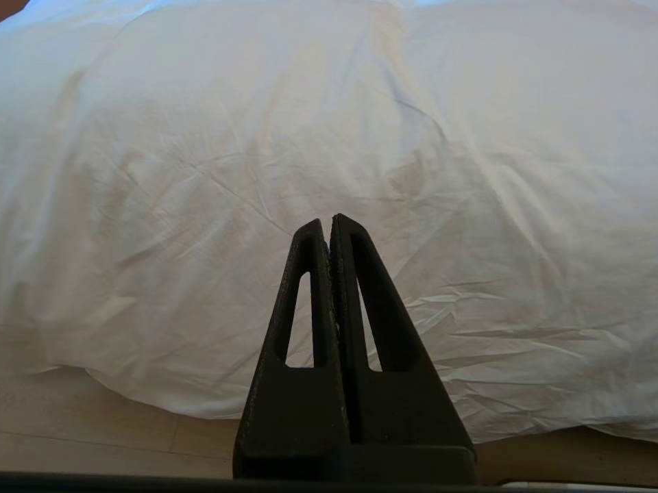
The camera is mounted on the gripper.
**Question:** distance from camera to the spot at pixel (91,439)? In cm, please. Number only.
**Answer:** 72.0

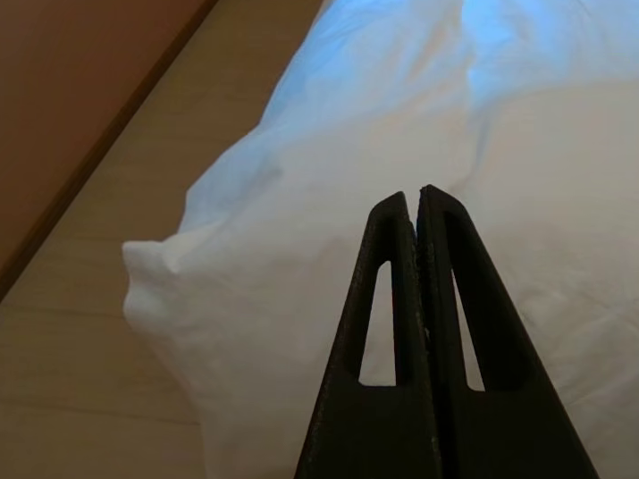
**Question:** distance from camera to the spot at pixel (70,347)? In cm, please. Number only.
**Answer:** 110.7

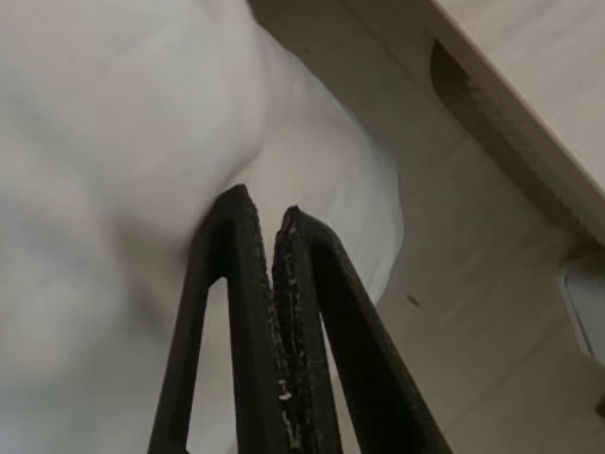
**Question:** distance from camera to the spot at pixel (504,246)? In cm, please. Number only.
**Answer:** 78.1

